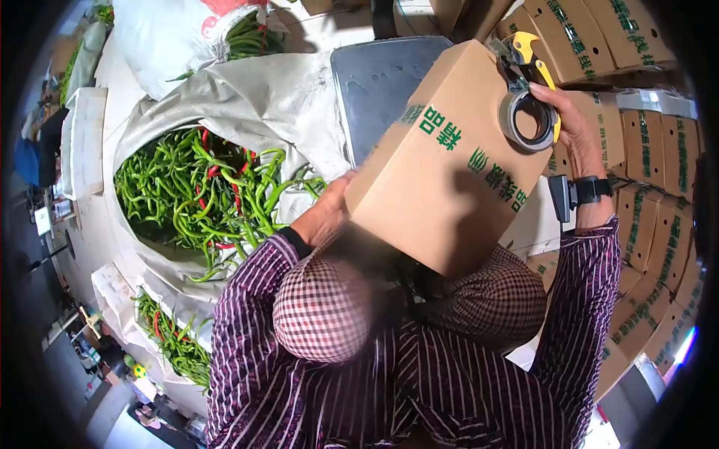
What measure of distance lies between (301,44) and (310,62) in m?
0.118

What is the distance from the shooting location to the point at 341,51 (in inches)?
17.04

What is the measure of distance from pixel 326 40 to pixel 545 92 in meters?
0.557

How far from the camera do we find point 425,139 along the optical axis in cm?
29.9

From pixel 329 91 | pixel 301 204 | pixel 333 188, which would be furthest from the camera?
pixel 301 204

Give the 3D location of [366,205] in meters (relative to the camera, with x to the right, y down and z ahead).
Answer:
(0.007, -0.009, 0.325)

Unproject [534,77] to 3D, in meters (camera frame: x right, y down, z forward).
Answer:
(0.270, -0.209, 0.233)

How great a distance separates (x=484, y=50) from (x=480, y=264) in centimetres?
35.3

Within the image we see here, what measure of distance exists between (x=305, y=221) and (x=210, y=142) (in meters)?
0.367

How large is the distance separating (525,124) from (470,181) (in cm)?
14.4

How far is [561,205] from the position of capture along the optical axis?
0.238 meters

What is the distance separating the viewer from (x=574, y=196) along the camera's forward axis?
220mm

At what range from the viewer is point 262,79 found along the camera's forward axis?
1.414ft

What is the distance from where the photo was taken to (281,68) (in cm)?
44.2

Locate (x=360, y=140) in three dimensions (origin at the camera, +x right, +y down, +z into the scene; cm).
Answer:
(-0.1, -15.7, 49.3)

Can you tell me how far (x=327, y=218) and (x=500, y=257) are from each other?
30.0cm

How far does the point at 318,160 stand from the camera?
539 millimetres

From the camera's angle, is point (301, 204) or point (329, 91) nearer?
point (329, 91)

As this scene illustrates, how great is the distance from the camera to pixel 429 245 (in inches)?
13.55

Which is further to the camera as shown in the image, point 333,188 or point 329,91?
point 329,91

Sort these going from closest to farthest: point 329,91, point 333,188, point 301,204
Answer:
point 333,188, point 329,91, point 301,204

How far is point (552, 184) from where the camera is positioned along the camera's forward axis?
9.73 inches

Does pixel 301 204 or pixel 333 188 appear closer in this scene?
pixel 333 188
